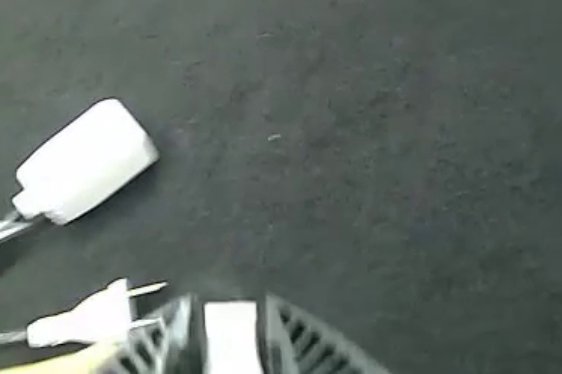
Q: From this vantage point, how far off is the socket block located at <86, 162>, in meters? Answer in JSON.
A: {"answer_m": 0.289}
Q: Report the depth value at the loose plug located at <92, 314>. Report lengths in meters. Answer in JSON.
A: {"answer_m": 0.268}
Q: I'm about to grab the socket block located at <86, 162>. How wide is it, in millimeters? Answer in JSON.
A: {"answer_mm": 37}
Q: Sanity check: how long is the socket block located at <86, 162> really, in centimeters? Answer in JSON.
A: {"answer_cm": 6.4}
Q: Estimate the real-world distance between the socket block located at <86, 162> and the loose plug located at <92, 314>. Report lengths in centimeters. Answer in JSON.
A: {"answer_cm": 6.5}
